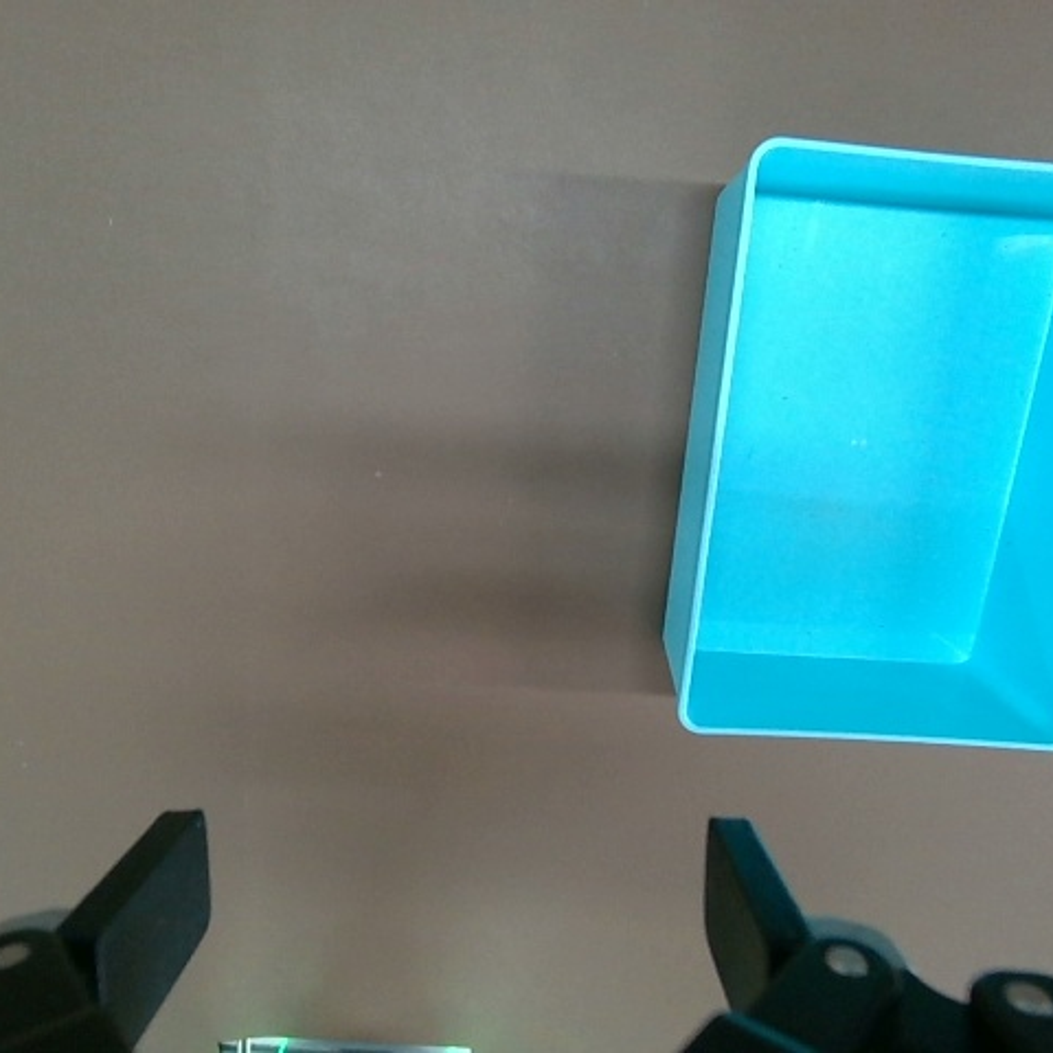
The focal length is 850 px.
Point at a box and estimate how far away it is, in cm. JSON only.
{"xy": [942, 338], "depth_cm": 53.3}
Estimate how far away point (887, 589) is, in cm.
57.7
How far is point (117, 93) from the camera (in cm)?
48.3
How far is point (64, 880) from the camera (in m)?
0.618
